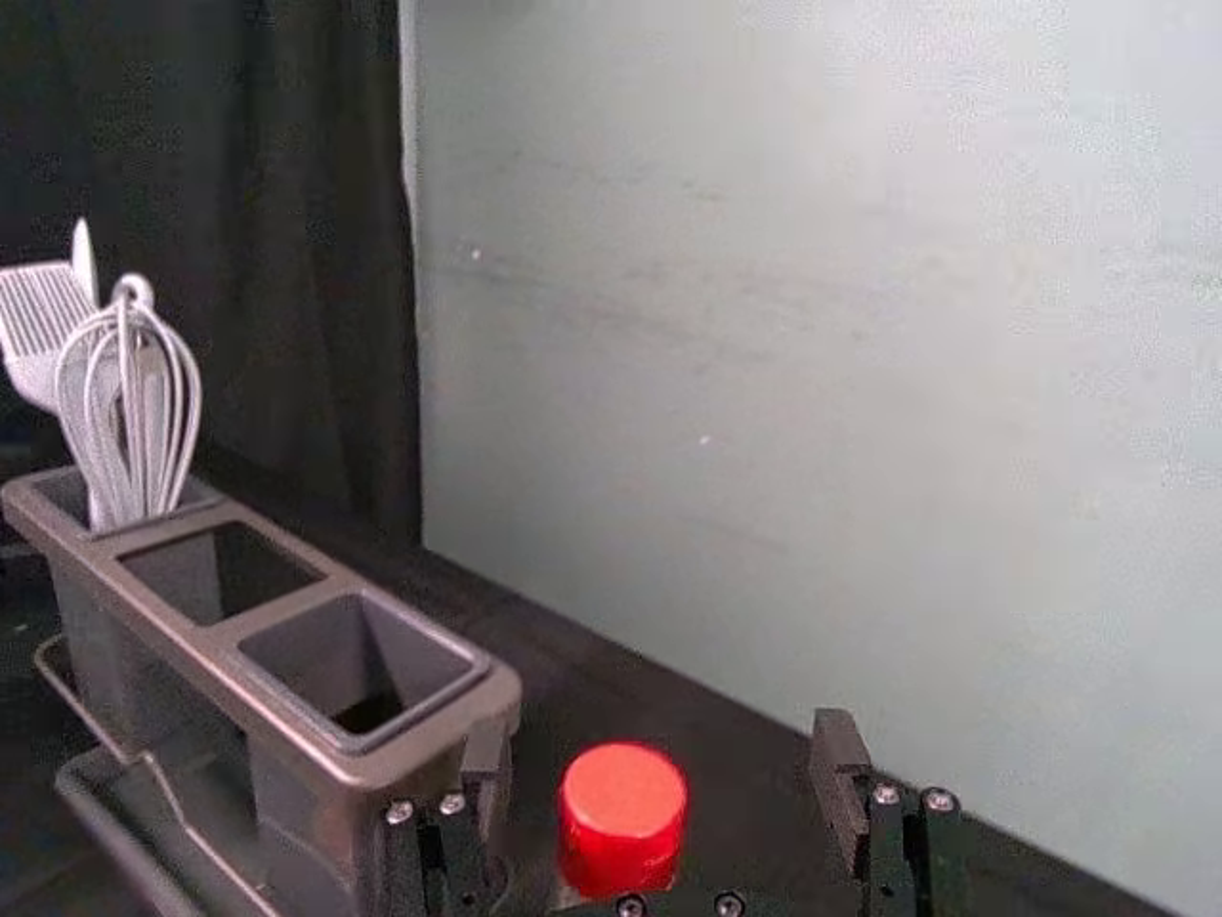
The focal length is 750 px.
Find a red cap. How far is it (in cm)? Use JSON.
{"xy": [621, 791], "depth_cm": 17.3}
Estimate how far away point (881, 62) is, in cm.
59.5
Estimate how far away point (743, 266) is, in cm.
70.6
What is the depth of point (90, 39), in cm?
69.9
